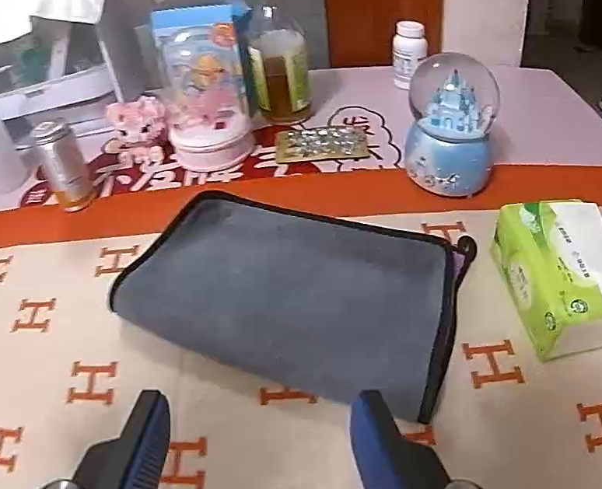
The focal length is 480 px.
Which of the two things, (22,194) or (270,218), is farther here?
(22,194)

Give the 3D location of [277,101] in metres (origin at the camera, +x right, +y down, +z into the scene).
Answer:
(-0.029, -0.191, 0.615)

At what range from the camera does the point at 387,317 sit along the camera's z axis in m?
0.398

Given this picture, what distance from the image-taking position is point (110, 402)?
36.5 centimetres

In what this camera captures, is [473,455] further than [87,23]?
No

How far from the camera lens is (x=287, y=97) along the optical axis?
1.991 ft

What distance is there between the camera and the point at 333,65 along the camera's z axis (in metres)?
0.801

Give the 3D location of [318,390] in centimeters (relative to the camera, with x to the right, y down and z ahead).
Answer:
(1.4, 11.1, 35.2)

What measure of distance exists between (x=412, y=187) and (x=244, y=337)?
268mm

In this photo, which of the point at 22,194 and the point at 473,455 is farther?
the point at 22,194

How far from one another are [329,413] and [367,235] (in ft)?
0.604

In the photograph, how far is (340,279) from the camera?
43.2 cm

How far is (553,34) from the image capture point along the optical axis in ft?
9.173

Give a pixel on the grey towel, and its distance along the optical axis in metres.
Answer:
(297, 299), 0.419 metres

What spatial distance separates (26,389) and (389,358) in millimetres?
328

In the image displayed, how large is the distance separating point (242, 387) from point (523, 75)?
2.308ft

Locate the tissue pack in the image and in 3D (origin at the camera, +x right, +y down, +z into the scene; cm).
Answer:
(565, 278), at (21.7, 2.4, 34.7)

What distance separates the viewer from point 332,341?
1.248 feet

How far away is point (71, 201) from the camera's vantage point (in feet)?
1.773
